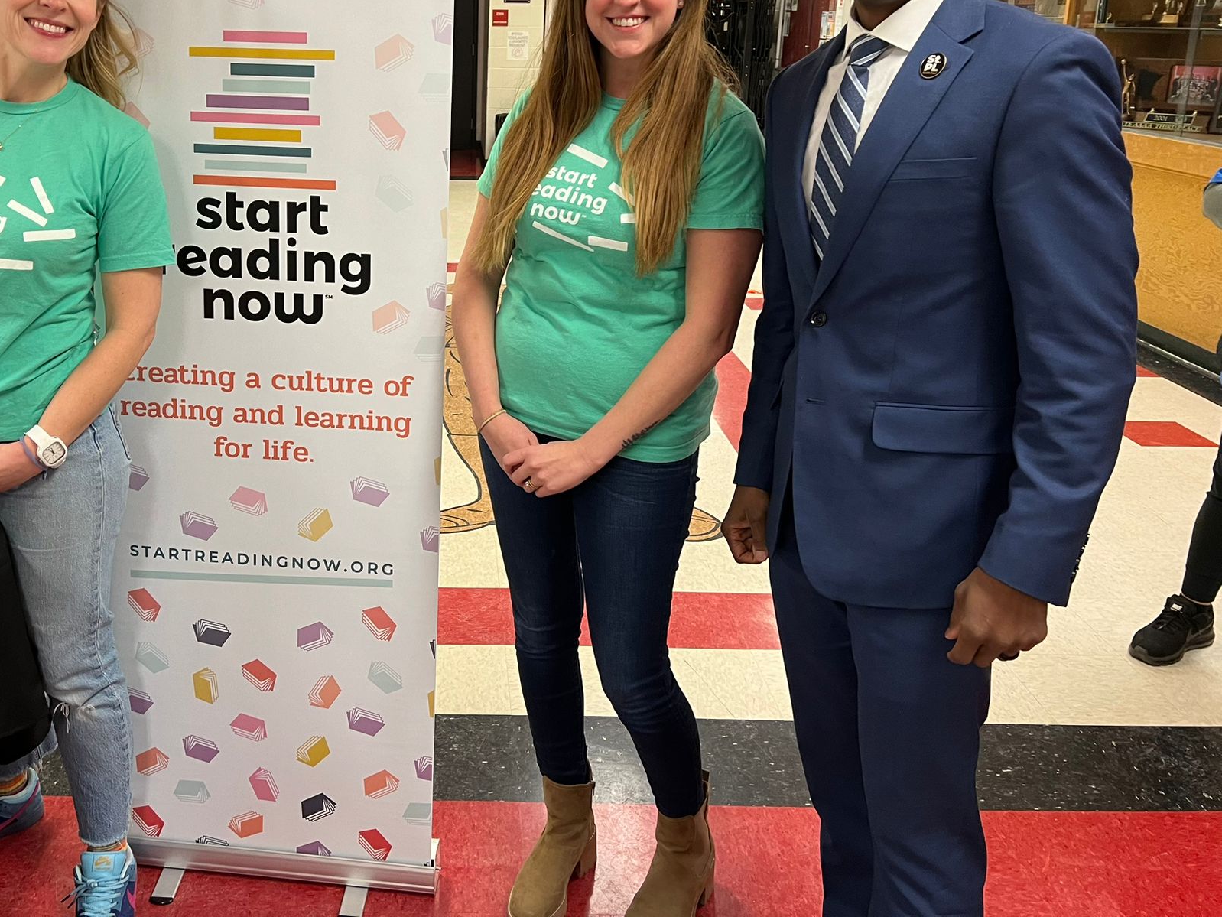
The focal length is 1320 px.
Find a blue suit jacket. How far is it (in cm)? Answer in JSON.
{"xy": [948, 316], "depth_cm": 153.4}
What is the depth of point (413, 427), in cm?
197.9
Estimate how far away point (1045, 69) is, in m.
1.444
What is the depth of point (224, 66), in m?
1.920
